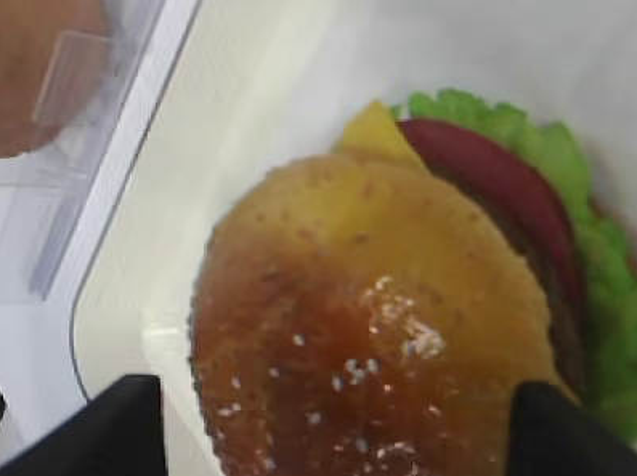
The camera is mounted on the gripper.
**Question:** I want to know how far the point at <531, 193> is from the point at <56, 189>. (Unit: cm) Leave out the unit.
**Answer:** 23.2

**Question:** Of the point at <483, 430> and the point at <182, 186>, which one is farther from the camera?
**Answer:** point at <182, 186>

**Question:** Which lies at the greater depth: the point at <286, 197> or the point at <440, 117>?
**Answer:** point at <440, 117>

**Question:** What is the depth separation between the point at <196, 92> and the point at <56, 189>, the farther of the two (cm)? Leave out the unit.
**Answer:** 7.6

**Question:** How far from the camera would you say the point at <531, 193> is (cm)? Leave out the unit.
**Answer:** 15.9

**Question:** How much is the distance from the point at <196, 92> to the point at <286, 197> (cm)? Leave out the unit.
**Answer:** 12.2

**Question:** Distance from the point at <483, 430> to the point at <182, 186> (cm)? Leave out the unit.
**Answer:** 17.5

